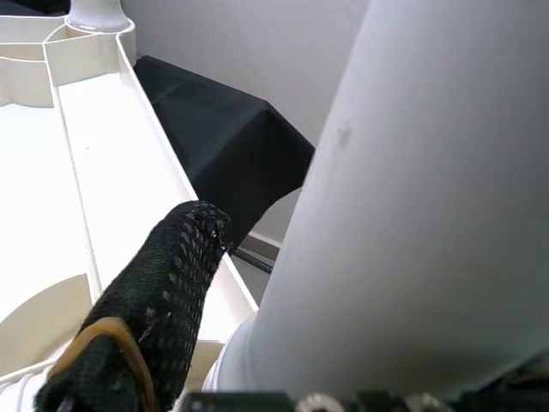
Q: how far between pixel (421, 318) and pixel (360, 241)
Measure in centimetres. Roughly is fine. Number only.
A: 2
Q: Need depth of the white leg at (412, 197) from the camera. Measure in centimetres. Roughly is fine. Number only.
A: 6
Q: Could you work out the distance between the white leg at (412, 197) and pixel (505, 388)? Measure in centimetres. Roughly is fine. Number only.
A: 4
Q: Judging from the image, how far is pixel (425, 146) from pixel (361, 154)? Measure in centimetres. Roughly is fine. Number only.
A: 1
